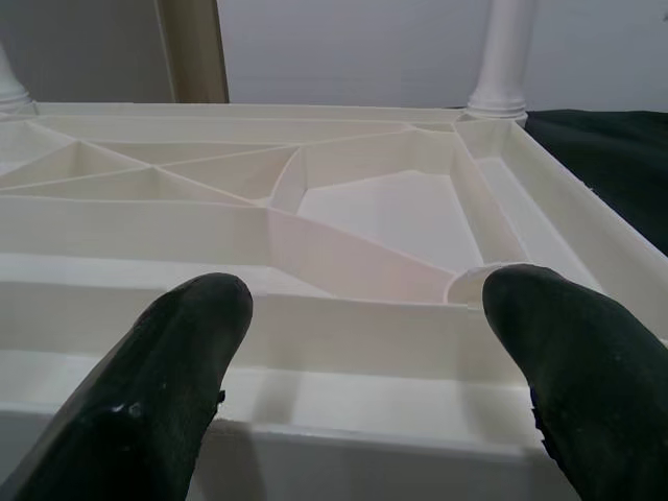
Please report the distance between the lens and the point at <310, 41>. In mm, please.

480

How far away from the viewer does the point at <260, 251> sit (mm)?

187

Please determine whether the point at <602, 84> is closer to the camera than the point at <629, 348>. Answer yes or no.

no

Check whether the distance from the camera to the point at <506, 246> exceeds 120 mm. Answer yes or no.

yes

Checking: how far is the point at <521, 100> from my camera right now (mm)?

315

